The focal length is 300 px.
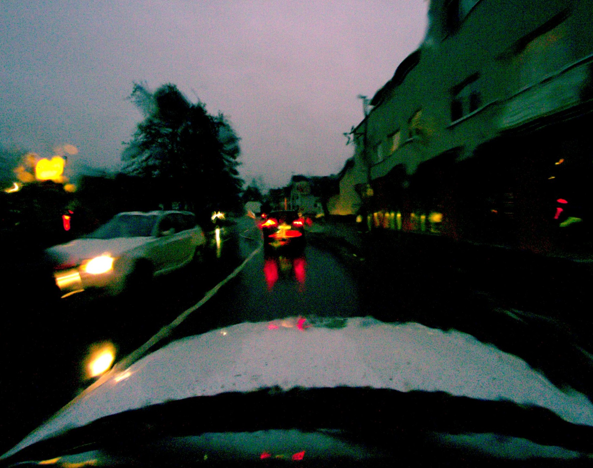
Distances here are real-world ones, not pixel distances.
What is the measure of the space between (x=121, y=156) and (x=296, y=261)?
30.3 m

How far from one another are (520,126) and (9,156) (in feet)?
84.4

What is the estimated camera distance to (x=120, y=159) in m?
33.8

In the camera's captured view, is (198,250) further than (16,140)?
No

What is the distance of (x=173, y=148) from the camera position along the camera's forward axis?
36.0m

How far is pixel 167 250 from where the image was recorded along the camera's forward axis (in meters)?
6.68

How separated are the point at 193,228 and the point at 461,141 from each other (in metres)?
9.40

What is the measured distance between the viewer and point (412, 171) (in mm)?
13902

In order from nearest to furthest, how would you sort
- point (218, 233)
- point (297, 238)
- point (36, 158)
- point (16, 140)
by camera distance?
point (297, 238) < point (16, 140) < point (36, 158) < point (218, 233)

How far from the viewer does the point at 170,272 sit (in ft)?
22.1

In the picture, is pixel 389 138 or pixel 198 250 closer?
pixel 198 250

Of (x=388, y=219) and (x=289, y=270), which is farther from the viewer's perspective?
(x=388, y=219)

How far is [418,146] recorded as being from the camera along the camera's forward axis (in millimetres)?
13303

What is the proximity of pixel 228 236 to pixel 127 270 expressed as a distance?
14.4m

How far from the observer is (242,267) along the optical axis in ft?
27.6

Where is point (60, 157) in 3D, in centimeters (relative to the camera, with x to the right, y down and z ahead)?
(-1742, -570, 2324)

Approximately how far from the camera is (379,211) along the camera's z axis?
64.5 feet

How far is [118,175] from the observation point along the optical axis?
111 ft

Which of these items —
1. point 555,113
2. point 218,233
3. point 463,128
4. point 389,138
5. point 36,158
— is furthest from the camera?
point 218,233

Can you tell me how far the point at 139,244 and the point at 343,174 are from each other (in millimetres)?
30379

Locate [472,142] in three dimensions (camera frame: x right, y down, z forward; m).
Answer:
(5.98, -3.04, 9.38)

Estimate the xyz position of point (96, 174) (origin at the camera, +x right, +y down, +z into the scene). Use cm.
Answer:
(-2207, -671, 3472)

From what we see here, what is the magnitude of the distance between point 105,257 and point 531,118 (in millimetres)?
9804
